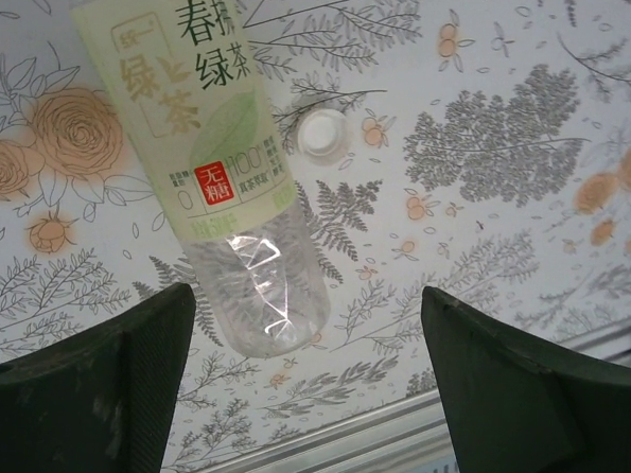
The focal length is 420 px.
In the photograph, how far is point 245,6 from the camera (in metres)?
0.196

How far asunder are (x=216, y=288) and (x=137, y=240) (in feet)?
0.212

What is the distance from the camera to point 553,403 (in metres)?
0.070

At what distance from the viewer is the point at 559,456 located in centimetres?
7.0

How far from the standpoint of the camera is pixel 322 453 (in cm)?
34.2

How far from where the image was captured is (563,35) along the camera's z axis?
24.6 cm

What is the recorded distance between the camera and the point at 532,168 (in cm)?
28.0

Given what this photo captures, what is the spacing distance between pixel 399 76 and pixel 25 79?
18.4cm

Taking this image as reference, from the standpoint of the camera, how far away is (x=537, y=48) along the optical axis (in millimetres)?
245

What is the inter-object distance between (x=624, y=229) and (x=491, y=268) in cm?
11.7

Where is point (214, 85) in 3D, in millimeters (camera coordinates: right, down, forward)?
(-38, -56, 154)

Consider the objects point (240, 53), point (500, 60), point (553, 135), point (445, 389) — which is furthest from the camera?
point (553, 135)

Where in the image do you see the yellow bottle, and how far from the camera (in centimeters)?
(195,134), 15.8 centimeters

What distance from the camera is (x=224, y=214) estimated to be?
0.173 m

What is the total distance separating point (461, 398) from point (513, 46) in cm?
21.4

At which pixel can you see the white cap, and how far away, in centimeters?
[322, 134], 22.6 centimeters

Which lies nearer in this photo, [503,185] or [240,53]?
[240,53]

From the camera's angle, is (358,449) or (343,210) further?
(358,449)

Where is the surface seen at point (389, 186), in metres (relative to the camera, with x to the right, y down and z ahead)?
(0.045, -0.031, 0.256)

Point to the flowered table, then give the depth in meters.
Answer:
[519, 81], 0.251 meters
